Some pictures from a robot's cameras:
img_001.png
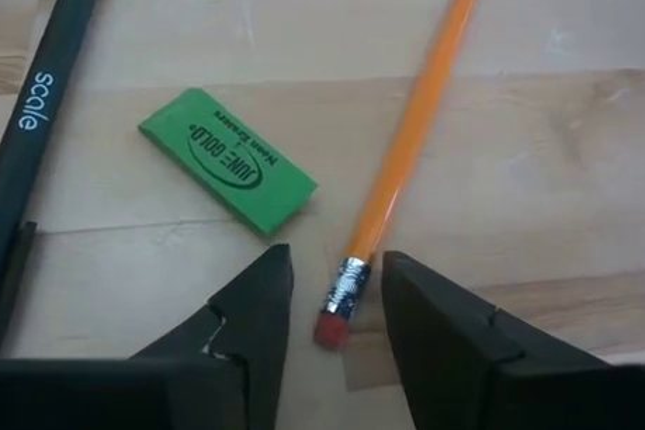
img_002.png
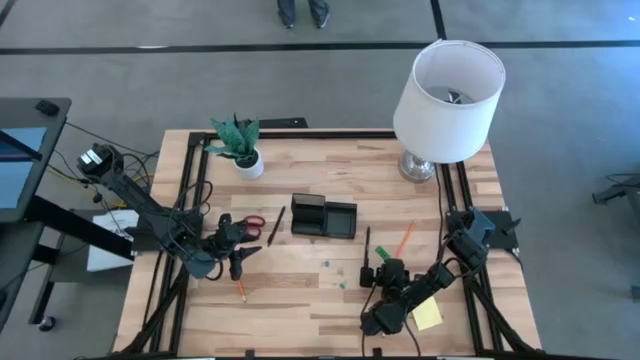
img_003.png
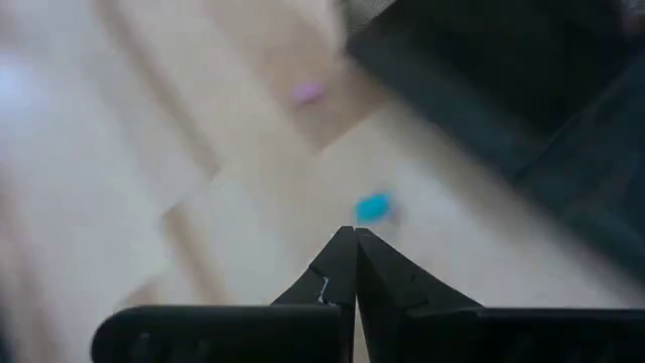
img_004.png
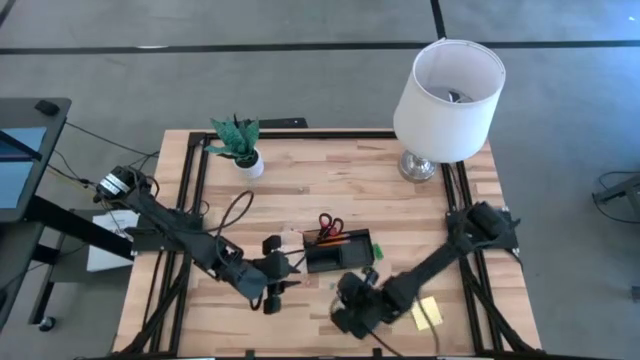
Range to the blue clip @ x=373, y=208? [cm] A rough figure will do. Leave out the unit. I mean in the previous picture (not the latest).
15
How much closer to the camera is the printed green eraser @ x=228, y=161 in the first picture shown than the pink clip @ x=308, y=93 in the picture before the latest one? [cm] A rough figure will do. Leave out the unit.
8
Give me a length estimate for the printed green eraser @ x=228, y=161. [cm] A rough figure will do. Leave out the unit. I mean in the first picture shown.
4
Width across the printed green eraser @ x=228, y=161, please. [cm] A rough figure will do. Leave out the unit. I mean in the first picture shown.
2
